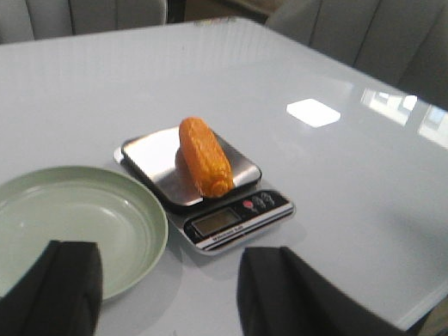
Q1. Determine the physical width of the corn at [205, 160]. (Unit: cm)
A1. approximately 4.3 cm

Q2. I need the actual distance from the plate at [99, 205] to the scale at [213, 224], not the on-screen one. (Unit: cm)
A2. approximately 13.2 cm

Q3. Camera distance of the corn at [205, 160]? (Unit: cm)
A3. approximately 45.8 cm

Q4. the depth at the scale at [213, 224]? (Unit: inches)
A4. approximately 17.8 in

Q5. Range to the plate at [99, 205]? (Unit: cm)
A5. approximately 48.1 cm

